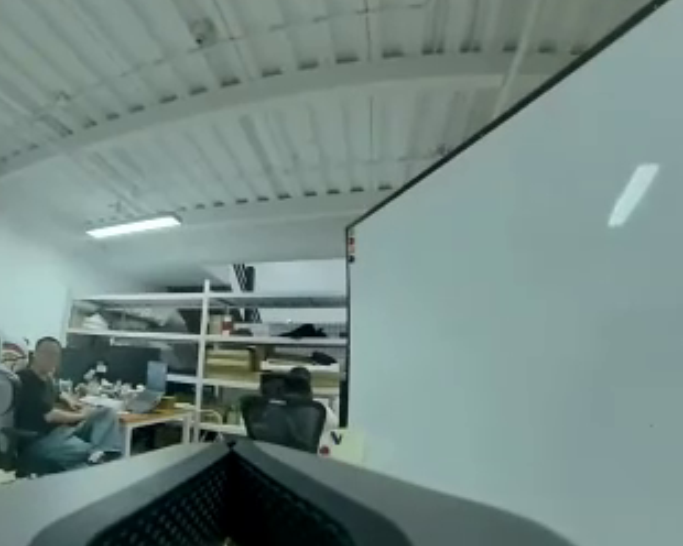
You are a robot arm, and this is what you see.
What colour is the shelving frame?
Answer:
The shelving frame is white.
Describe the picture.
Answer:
A tilted view of a workspace with a large whiteboard on the right, shelves at the back, a seated person at a desk on the left, and a dark gripper at the bottom.
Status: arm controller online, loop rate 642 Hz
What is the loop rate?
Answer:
642 Hz
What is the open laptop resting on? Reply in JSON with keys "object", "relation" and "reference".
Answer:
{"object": "laptop", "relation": "on", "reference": "desk"}
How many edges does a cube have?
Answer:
A cube has 12 edges.
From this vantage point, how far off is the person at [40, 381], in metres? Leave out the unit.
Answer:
1.46
